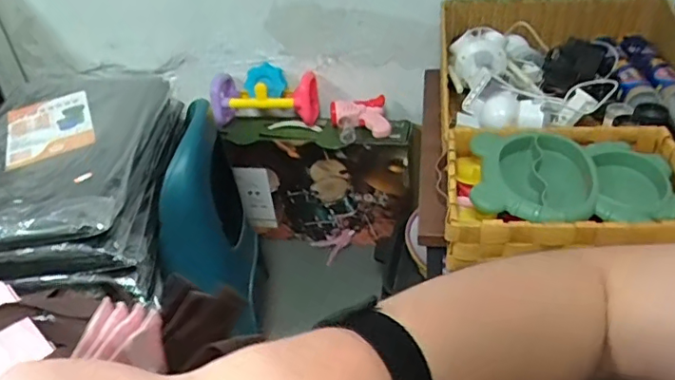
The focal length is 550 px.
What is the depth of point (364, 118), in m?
1.308
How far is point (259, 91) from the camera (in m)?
1.293
